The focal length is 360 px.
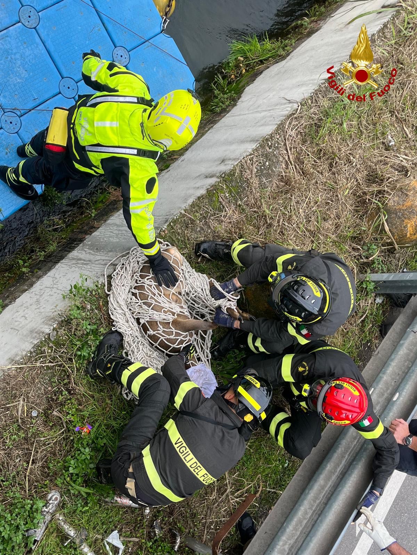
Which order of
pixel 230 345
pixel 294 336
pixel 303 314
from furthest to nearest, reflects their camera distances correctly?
pixel 230 345, pixel 294 336, pixel 303 314

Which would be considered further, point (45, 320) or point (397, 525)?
point (397, 525)

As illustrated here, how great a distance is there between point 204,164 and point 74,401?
97.7 inches

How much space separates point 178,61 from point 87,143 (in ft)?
6.63

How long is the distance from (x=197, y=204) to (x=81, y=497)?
8.53ft

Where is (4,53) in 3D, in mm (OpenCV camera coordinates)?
(-1772, -1953, 3090)

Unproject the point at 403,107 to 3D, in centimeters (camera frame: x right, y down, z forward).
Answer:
(235, -205, 428)

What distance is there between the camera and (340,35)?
408cm

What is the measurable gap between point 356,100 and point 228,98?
1.45m

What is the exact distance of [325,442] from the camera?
3443mm

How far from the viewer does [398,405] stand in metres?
3.36

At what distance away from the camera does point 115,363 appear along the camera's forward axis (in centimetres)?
273

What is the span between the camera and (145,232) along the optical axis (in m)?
2.44

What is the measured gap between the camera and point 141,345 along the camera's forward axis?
294 cm

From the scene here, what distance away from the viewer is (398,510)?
3.54 metres

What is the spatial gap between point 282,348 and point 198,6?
414 cm

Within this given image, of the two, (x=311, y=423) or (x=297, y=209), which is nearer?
(x=311, y=423)

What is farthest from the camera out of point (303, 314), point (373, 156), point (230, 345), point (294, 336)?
point (373, 156)

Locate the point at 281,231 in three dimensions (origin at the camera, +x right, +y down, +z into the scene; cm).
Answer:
(76, -48, 371)

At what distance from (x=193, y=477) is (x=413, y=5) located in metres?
5.45

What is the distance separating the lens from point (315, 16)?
191 inches

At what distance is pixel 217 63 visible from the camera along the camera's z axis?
4.54m
